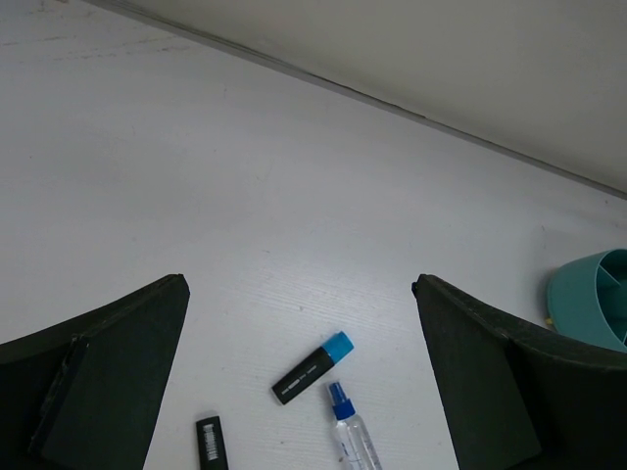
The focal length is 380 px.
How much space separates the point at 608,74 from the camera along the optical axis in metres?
0.507

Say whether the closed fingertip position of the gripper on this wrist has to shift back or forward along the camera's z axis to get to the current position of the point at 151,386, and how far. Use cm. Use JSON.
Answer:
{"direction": "back", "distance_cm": 3.1}

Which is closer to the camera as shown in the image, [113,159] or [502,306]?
[113,159]

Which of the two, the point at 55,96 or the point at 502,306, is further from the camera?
the point at 502,306

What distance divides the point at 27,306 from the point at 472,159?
633mm

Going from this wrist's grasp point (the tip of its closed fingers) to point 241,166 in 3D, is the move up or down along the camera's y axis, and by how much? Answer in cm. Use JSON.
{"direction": "up", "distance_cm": 11.2}

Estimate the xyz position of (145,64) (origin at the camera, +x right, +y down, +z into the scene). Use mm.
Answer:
(-226, -234, 503)

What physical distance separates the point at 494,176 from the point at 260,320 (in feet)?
1.475

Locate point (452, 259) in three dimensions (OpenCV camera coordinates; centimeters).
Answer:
(19.6, 2.8, 55.3)

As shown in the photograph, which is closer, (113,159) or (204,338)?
(204,338)

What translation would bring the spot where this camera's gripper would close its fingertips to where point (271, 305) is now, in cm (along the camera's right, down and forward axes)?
(-4.7, 6.0, 30.7)

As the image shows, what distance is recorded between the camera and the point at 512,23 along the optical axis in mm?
463

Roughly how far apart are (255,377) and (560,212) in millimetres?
573

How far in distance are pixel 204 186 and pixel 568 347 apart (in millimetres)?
451

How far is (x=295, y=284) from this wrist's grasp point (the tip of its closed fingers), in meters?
0.325

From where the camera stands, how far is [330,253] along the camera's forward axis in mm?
499

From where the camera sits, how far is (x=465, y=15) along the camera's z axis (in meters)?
0.464

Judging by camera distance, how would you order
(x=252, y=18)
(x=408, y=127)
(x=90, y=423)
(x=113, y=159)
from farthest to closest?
(x=408, y=127)
(x=252, y=18)
(x=113, y=159)
(x=90, y=423)

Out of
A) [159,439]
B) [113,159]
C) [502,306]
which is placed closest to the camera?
[159,439]

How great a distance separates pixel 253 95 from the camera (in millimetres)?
538

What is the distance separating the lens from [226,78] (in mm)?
533

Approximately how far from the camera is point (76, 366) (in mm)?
82

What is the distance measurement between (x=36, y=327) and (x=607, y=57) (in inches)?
28.84

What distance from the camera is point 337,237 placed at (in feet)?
1.670

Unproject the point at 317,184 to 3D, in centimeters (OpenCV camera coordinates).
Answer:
(0.2, -7.6, 52.5)

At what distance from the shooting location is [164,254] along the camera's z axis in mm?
437

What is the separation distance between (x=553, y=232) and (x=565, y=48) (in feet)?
0.938
